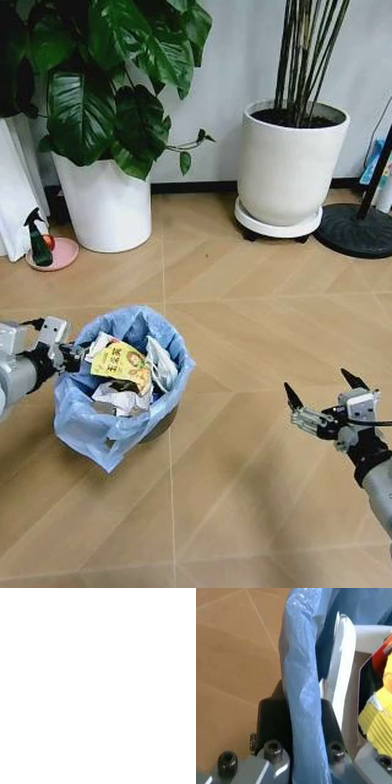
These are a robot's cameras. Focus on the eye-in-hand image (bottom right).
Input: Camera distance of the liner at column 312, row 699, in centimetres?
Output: The camera is 10.2 centimetres from the liner at column 312, row 699.
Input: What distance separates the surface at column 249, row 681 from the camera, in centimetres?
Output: 54.9 centimetres.
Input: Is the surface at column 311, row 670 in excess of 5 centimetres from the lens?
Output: Yes
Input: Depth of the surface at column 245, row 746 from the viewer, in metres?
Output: 0.481 metres, roughly.
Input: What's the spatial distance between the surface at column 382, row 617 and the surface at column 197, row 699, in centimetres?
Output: roughly 43.3 centimetres
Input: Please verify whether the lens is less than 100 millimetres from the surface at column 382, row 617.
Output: No
